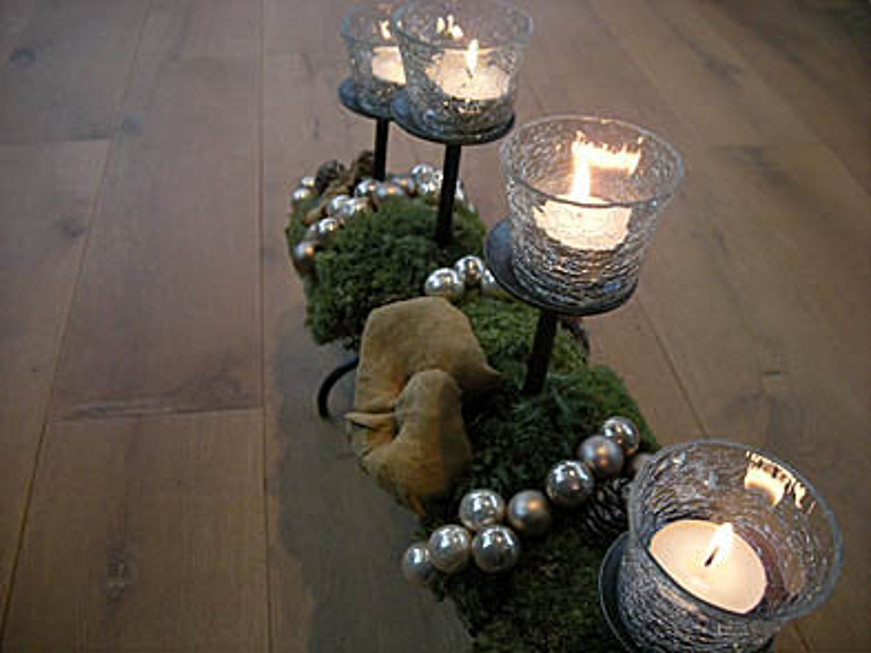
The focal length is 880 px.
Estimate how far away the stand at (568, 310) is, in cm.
38.3
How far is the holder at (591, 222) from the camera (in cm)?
34.1
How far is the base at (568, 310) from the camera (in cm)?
38.3
